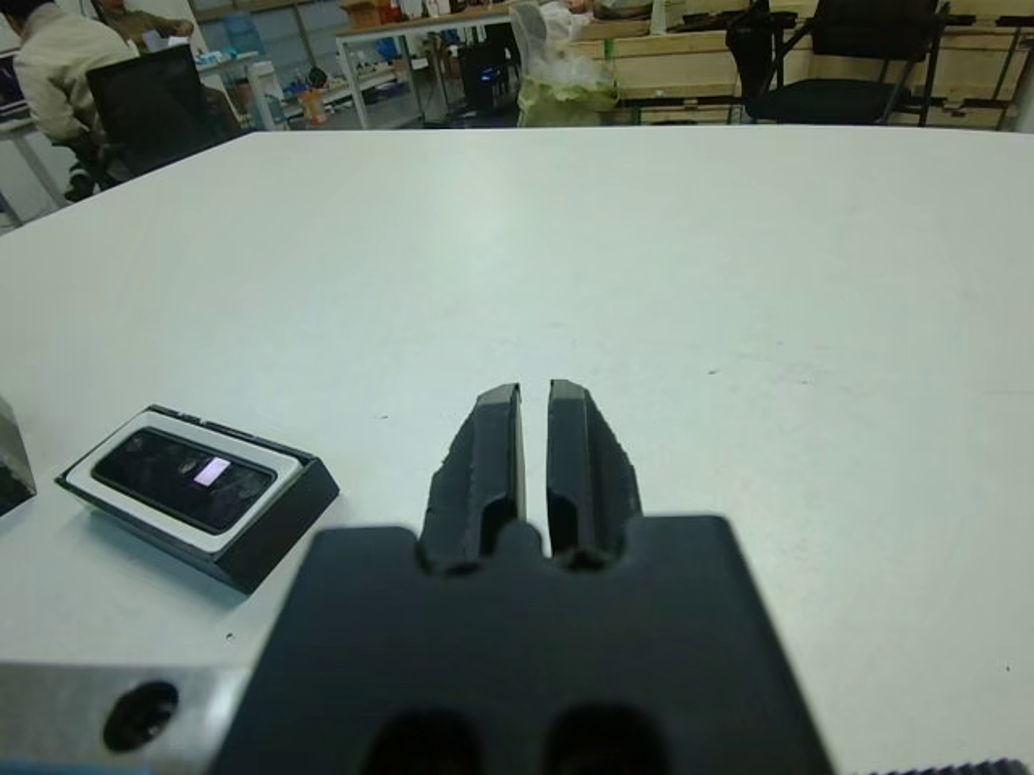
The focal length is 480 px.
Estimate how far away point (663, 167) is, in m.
0.452
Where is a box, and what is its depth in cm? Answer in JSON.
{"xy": [238, 552], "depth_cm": 16.0}
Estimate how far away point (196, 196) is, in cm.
56.9
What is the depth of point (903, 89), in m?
1.550
